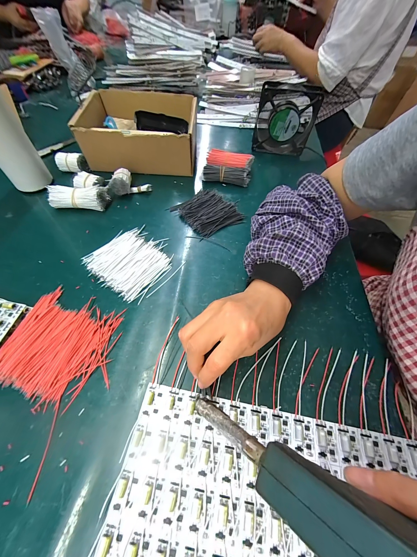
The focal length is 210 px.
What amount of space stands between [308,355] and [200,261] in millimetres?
195

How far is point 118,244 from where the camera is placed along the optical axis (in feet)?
1.097

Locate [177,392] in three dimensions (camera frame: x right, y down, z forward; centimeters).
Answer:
(-3.4, 12.5, 23.3)

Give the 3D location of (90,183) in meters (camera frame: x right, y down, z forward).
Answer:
(-0.213, -0.171, 0.381)

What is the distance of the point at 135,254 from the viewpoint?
0.323 metres

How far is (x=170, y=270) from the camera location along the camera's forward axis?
1.045 ft

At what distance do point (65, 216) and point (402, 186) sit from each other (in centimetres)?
48.4

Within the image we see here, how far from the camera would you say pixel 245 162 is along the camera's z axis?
0.439 meters

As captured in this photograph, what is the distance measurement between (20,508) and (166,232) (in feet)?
1.119

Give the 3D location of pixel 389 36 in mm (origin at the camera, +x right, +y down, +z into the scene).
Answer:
(553, -737, 646)

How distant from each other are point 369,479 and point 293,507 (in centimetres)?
6.8

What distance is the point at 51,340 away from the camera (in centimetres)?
24.8

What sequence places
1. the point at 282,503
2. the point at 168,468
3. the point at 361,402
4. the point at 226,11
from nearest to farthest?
the point at 282,503
the point at 168,468
the point at 361,402
the point at 226,11

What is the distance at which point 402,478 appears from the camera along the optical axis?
5.01 inches

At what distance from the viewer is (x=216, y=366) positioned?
0.195m

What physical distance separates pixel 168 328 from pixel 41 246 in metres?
0.247

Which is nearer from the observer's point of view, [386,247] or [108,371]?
[108,371]

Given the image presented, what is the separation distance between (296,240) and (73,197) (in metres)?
0.364

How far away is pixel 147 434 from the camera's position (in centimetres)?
20.9

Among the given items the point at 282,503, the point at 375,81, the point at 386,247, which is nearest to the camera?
the point at 282,503

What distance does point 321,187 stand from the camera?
292 mm

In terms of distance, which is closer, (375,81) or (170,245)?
(170,245)

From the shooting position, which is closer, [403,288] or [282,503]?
[282,503]
